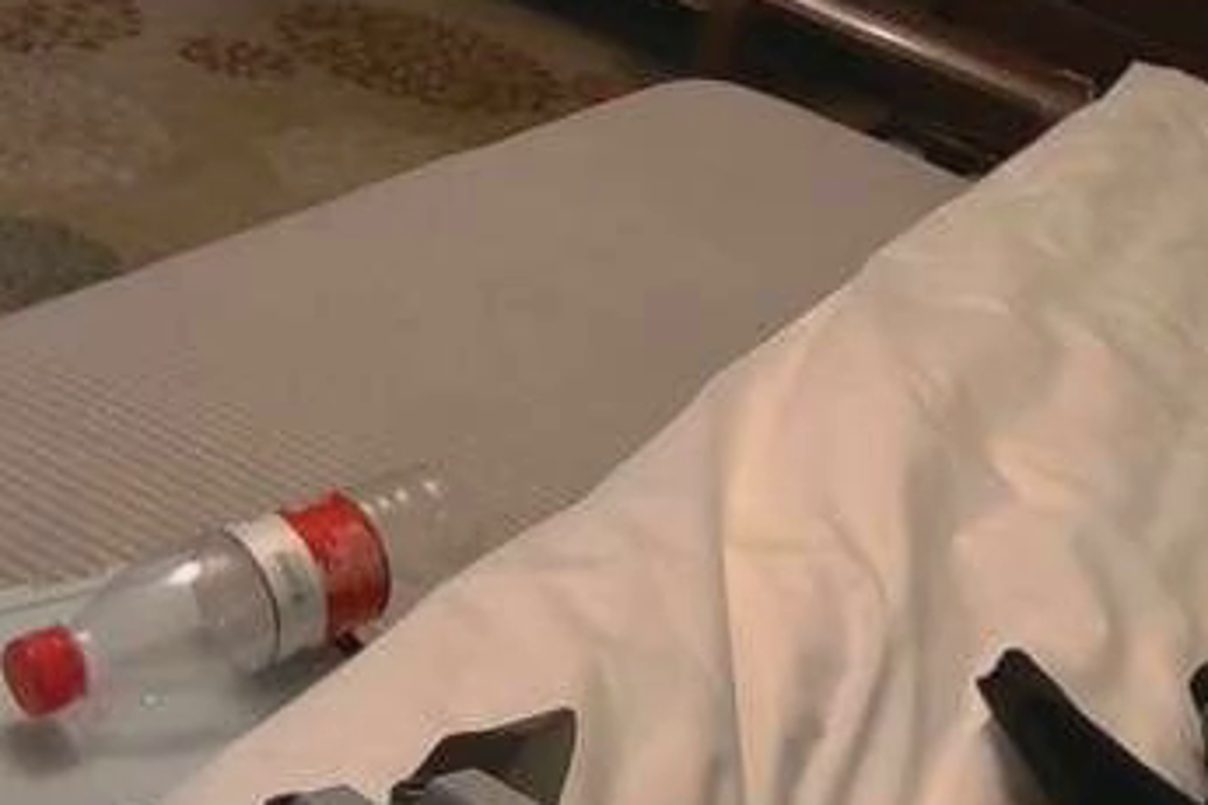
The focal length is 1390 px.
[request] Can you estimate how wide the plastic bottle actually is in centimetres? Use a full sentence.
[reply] The real width of the plastic bottle is roughly 6.1 cm.
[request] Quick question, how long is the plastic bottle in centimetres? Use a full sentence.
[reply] Lengthwise, the plastic bottle comes in at around 19.8 cm.
